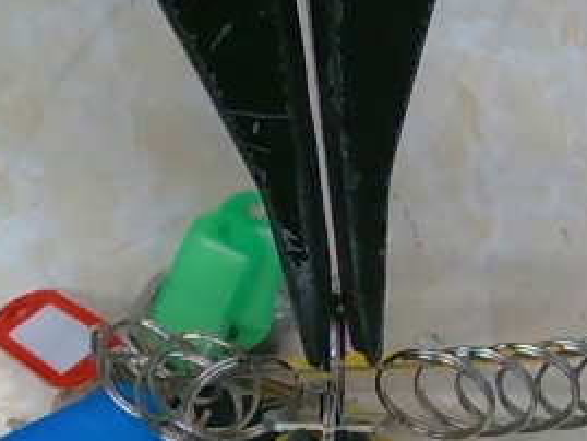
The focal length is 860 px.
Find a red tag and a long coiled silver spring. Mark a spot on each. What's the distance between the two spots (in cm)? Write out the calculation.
Red tag: at (40, 326), depth ~ 23.4 cm
Long coiled silver spring: at (555, 385), depth ~ 15.8 cm
Offset across the image ~ 12.4 cm
Depth offset = 23.4 - 15.8 = 7.6 cm
Total distance = sqrt(offset across the image**2 + depth offset**2) = sqrt(12.4**2 + 7.6**2) = 14.5 cm
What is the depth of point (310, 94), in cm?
11.7
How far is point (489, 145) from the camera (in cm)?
28.1
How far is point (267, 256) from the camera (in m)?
0.248
